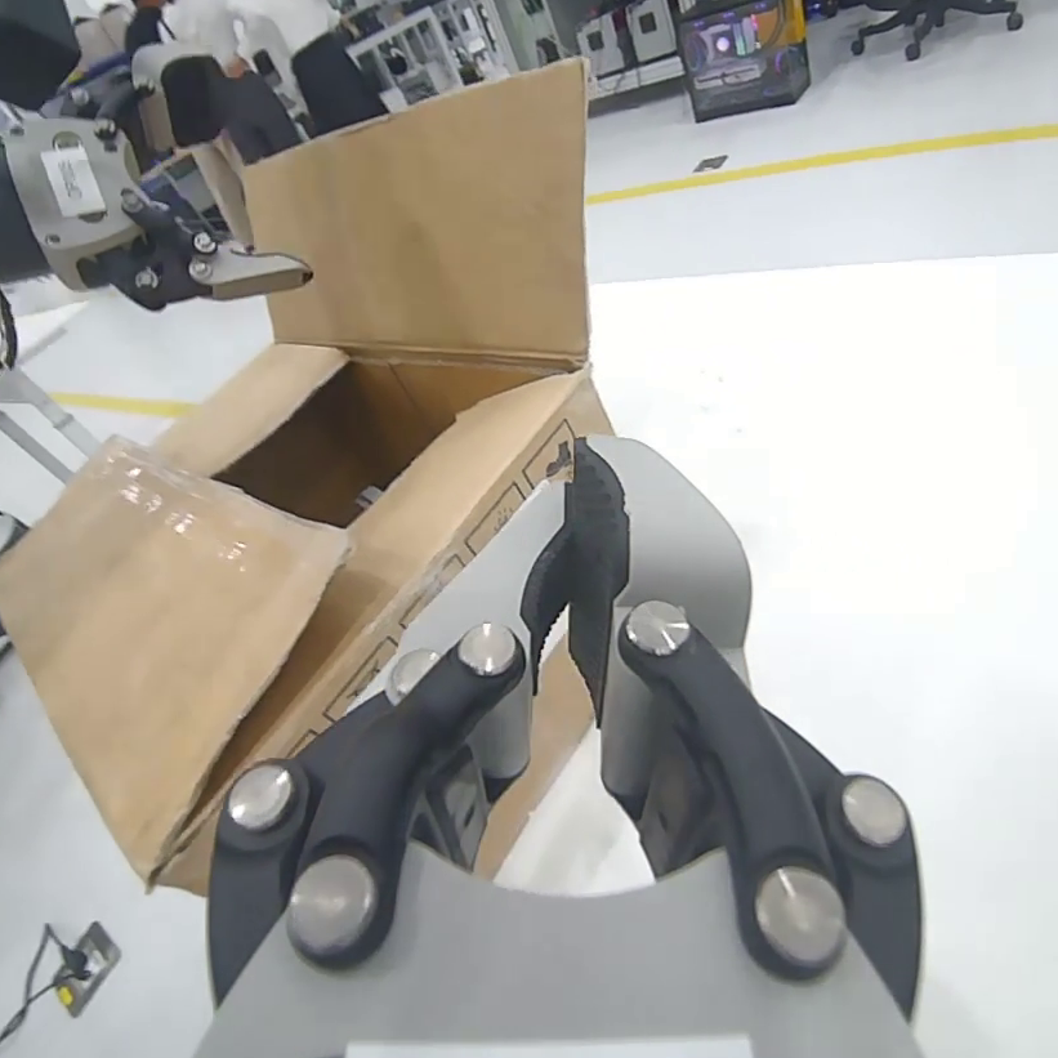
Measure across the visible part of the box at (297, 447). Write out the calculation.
Real size ≈ 31.7 cm
Edge pixels: (54, 724), (585, 120)
Size in the image = √((585 - 54)² + (724 - 120)²) = 804 px
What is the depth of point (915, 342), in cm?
43.4
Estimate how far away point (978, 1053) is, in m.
0.192
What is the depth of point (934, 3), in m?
2.449
